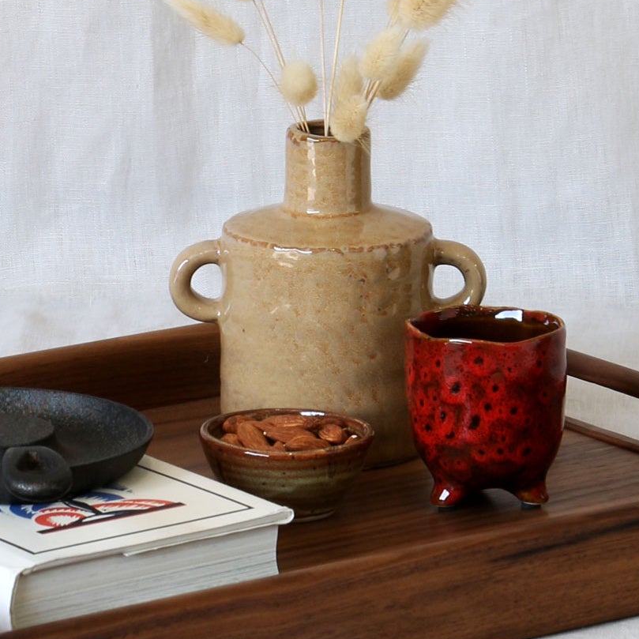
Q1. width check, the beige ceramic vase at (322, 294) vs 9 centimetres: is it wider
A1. yes

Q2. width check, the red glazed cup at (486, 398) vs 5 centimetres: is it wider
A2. yes

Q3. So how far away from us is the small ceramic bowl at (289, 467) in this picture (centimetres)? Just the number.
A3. 154.8

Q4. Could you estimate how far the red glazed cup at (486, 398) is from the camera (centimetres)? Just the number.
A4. 155.0

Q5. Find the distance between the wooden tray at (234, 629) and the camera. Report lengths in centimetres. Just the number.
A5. 141.3

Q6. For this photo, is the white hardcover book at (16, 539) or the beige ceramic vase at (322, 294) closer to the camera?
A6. white hardcover book

